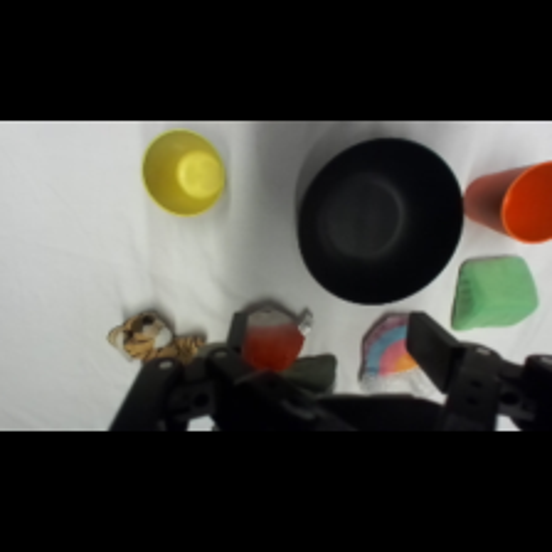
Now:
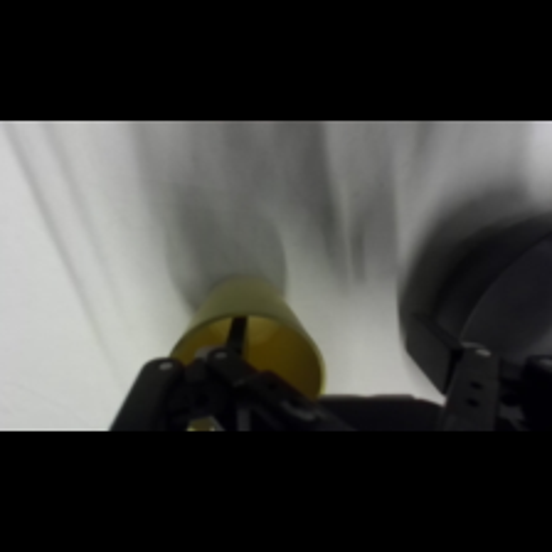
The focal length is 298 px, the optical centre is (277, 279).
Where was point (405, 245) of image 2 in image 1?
[305, 158]
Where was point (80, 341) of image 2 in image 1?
[100, 165]
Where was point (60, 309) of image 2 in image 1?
[95, 141]
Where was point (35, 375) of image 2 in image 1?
[66, 181]
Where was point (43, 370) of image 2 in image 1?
[72, 179]
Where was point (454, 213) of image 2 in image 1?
[336, 145]
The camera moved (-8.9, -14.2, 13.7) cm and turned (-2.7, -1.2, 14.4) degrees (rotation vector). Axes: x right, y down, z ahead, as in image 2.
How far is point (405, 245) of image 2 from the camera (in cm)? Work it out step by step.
Same point in image 1: (305, 158)
Lens distortion: small
With the camera's turn undone = (305, 158) rotated by (2.7, 1.2, -14.4) degrees = (278, 137)
Parallax in x = 278 - 405 = -127 px
Pixels from centre = 278 - 277 = 1 px
Depth = (focal length * move right - pixels from centre * move ahead) / parallax = (298 * (-8.9) - 1 * 13.7) / (-127) = (-2652.2 - 13.7) / (-127) = -2665.9 / (-127) = 21.0 cm
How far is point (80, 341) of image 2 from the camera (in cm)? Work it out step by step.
Same point in image 1: (100, 165)
Lens distortion: small
With the camera's turn undone = (100, 165) rotated by (2.7, 1.2, -14.4) degrees = (81, 198)
Parallax in y = 198 - 341 = -143 px
Pixels from centre = 198 - 279 = -81 px
Depth = (focal length * move down - pixels from centre * move ahead) / parallax = (298 * (-14.2) - (-81) * 13.7) / (-143) = (-4231.6 - (-1109.7)) / (-143) = -3121.9 / (-143) = 21.8 cm
